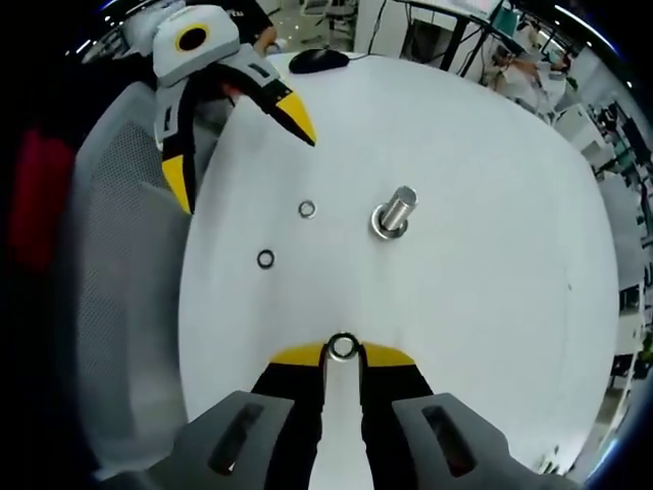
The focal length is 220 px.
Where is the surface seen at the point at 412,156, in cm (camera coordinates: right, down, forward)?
(10.0, -11.7, 24.4)

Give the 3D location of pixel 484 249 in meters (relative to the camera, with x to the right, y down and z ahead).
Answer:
(0.181, 0.000, 0.217)

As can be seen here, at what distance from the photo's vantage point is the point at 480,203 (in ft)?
0.76

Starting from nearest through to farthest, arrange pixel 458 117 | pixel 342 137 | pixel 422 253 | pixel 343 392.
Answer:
1. pixel 343 392
2. pixel 422 253
3. pixel 342 137
4. pixel 458 117

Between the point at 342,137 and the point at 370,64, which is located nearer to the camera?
the point at 342,137

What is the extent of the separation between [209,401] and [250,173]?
271 millimetres

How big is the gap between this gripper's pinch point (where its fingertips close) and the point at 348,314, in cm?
7.2

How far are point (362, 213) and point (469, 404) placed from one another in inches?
10.44

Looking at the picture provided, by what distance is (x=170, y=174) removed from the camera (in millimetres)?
135

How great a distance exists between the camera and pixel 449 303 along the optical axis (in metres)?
0.20

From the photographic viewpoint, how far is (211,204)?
0.22 meters

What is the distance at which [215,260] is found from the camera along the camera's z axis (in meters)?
0.21

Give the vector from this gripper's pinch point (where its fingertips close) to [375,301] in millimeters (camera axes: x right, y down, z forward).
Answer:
(36, -12, 75)

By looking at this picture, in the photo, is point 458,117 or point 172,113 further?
point 458,117

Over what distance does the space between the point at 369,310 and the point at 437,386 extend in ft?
0.39

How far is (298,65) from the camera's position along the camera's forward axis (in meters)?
0.27

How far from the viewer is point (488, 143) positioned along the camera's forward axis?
0.861 feet

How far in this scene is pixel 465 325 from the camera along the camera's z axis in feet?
0.64

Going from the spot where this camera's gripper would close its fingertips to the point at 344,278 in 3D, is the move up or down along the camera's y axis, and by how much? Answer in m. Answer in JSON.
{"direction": "up", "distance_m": 0.034}

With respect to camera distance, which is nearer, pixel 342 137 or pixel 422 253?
pixel 422 253

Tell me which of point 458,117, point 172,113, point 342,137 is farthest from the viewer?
point 458,117

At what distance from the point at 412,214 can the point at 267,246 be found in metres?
0.16

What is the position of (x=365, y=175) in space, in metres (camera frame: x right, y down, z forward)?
(0.036, -0.084, 0.234)

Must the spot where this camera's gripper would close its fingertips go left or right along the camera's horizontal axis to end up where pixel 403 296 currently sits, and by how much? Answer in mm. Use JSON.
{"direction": "right", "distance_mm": 64}

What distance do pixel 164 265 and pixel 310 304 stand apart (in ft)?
0.60

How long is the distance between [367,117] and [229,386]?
37.1 cm

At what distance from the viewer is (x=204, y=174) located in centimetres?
23.4
